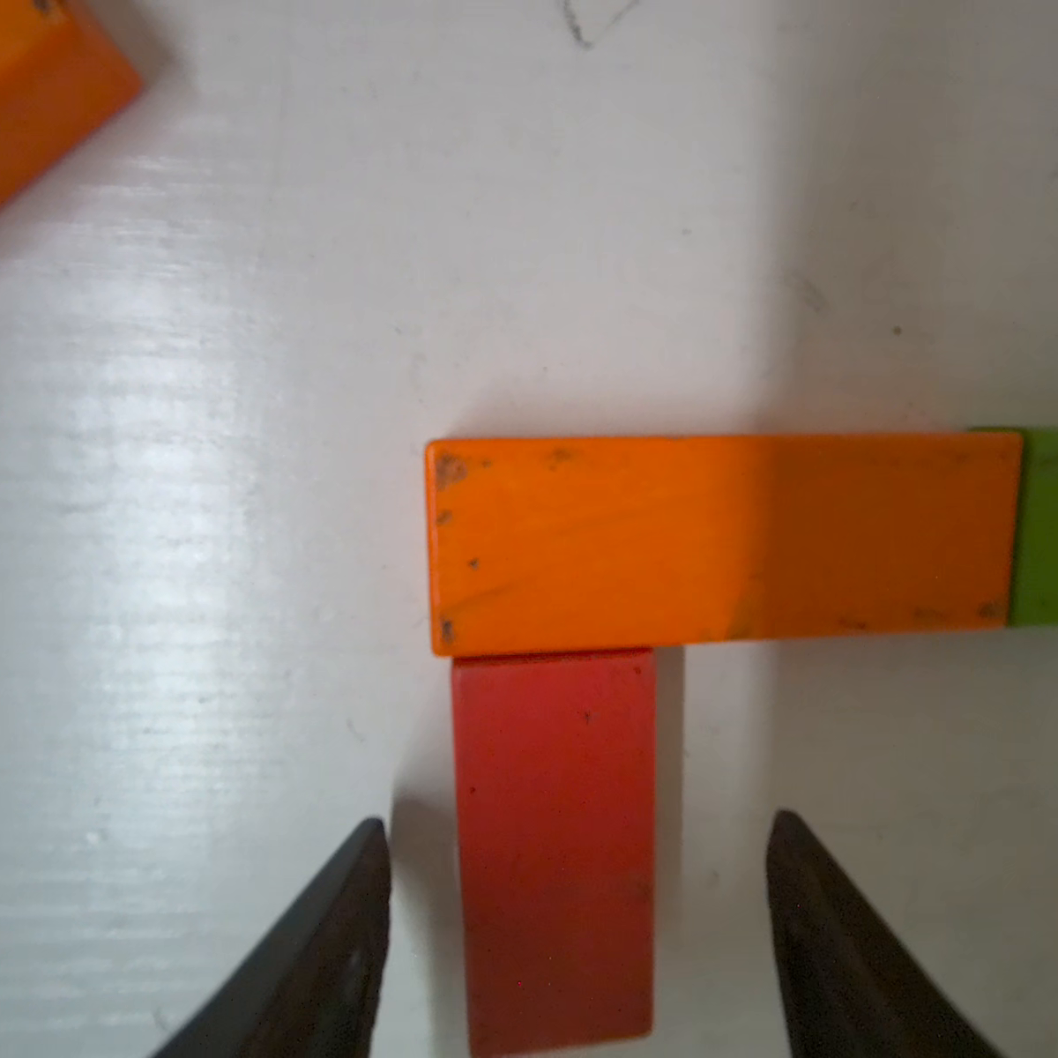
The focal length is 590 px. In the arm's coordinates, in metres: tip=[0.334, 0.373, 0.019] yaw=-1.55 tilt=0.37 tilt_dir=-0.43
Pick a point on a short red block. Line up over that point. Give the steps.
Short red block: pixel (552, 852)
Spot straight below the gripper: (566, 857)
Error right in the image ≈ -0.004 m
Error up in the image ≈ 0.005 m
Image right, in the arm's axes = (cos(yaw), sin(yaw)) = (cos(-1.55), sin(-1.55)) = (0.021, -1.000)
Image up, in the arm's axes = (-sin(yaw), cos(yaw)) = (1.000, 0.021)
Move = error right × image right + error up × image up = -0.004 × (0.021, -1.000) + 0.005 × (1.000, 0.021) = (0.005, 0.004) m
Goal = tip + move = (0.334, 0.373) + (0.005, 0.004) = (0.339, 0.377) m
Length of the move = √(0.005² + 0.004²) = 0.006 m
Lined up before the move (within 0.02 m)? 0.006 < 0.02, so yes
